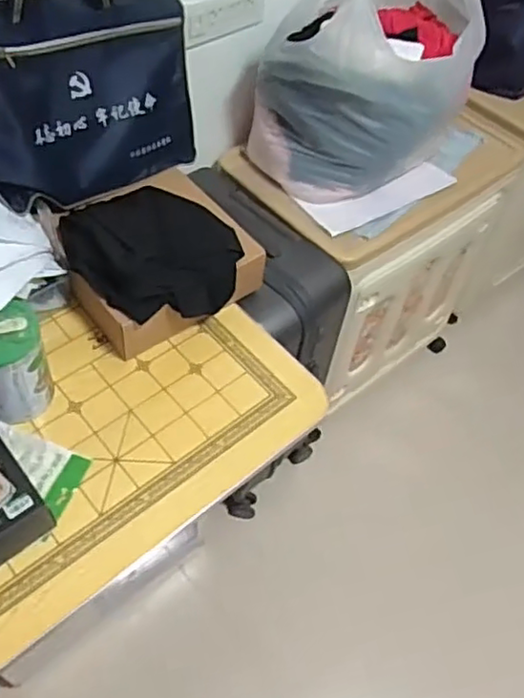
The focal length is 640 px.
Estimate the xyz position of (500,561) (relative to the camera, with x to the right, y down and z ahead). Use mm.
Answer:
(549, 487, 1520)

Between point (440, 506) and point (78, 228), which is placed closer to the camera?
point (78, 228)

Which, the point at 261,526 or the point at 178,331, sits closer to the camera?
the point at 178,331

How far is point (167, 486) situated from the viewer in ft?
2.733

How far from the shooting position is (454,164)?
1319 mm

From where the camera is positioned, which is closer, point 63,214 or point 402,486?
point 63,214

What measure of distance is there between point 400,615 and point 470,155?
977 millimetres

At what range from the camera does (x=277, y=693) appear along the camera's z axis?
1.411m

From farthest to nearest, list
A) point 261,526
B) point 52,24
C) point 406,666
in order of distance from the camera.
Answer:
1. point 261,526
2. point 406,666
3. point 52,24

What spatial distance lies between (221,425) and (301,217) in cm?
48.2

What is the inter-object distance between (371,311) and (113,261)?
0.645 metres

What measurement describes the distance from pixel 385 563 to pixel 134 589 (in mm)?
562

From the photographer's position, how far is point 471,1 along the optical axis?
115.1 centimetres

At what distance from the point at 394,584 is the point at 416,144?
3.082ft

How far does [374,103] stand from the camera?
1093 mm

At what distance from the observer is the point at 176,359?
0.945m

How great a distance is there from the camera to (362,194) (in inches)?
49.42

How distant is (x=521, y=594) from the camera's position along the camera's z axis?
145.6 cm

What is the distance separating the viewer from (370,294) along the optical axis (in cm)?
127.8

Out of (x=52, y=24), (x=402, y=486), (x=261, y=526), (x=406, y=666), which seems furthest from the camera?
(x=402, y=486)

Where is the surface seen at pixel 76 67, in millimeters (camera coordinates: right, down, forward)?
(-273, -416, 922)

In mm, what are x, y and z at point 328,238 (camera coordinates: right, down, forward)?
(122, -202, 1167)

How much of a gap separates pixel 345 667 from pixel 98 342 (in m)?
0.919
